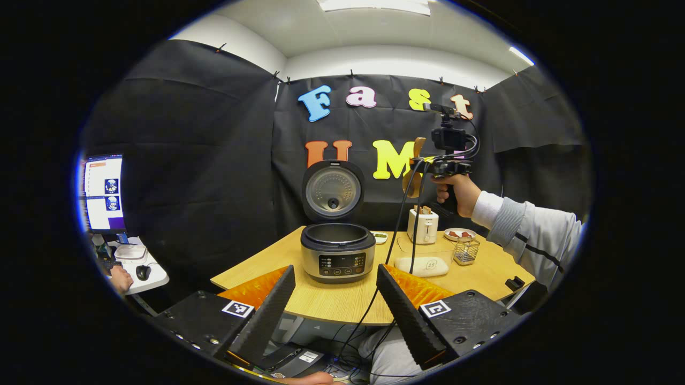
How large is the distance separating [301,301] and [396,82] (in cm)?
155.1

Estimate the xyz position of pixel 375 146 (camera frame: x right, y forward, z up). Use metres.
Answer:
(0.229, 1.072, 0.356)

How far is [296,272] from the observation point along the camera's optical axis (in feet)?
1.595

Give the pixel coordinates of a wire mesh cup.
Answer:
[466, 250]

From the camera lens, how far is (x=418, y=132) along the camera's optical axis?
3.379 ft

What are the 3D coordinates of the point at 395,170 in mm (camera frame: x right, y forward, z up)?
(355, 1064, 172)

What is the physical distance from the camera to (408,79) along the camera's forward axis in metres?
0.984

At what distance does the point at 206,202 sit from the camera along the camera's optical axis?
0.702m

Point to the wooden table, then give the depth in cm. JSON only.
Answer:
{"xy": [332, 299], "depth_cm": 35.5}

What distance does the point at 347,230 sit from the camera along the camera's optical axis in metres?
0.533

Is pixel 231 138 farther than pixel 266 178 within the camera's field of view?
No

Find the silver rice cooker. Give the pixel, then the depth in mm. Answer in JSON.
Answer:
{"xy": [337, 252], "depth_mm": 408}

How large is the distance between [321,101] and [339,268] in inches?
47.88

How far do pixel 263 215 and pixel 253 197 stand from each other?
0.160 meters

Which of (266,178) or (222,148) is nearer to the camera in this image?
(222,148)

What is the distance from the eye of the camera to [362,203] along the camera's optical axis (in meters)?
0.601

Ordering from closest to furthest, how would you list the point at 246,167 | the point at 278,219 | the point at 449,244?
1. the point at 449,244
2. the point at 246,167
3. the point at 278,219

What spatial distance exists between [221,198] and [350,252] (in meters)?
0.804

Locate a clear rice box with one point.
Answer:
[428, 259]

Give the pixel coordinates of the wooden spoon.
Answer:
(412, 187)

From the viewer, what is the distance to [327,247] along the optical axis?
1.382ft

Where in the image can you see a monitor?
(101,192)

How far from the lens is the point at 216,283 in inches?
13.09
